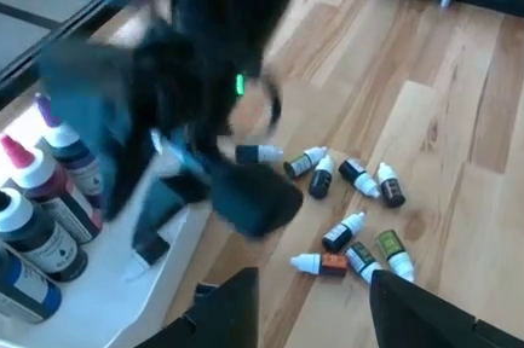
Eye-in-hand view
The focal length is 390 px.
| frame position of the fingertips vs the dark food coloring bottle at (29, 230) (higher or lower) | lower |
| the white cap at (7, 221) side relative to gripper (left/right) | left |
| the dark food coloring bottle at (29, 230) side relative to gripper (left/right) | left |
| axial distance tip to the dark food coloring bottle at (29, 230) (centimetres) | 15.7 |
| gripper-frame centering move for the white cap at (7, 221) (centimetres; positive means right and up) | [-19.8, -3.4] |
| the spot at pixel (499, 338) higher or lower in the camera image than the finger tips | lower |
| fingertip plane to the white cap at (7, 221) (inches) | 5.8 |
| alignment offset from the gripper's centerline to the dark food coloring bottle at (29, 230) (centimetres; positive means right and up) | [-19.1, -4.4] |
